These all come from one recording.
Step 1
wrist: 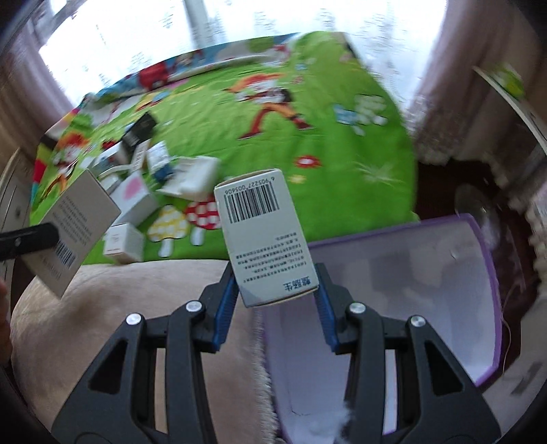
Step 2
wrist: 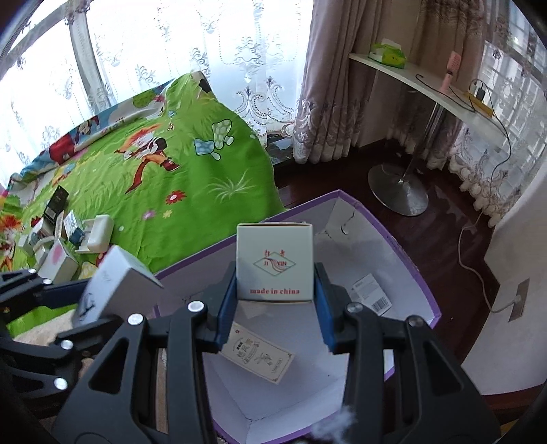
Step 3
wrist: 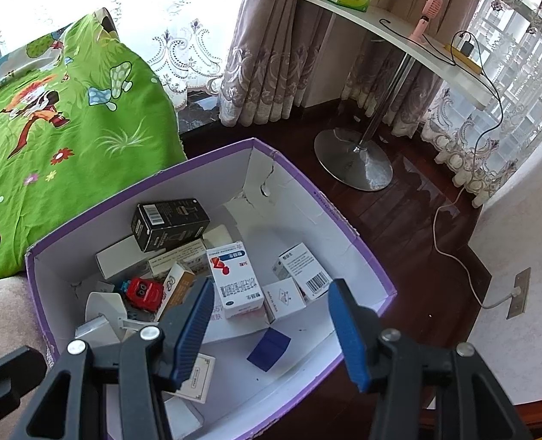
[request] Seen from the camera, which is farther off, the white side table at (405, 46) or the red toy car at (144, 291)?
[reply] the white side table
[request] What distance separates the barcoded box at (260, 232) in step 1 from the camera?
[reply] around 0.103 m
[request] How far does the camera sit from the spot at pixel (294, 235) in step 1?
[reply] around 0.102 m
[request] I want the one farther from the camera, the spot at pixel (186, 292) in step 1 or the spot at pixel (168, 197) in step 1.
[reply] the spot at pixel (168, 197) in step 1
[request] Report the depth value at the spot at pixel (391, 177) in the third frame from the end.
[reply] around 0.247 m
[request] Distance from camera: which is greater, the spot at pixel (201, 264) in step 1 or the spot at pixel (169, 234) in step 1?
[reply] the spot at pixel (169, 234) in step 1
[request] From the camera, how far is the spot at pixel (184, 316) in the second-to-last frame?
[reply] around 0.069 m
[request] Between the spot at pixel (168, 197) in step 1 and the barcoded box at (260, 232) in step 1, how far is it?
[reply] around 0.226 m
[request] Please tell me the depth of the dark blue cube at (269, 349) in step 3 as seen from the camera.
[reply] around 0.267 m
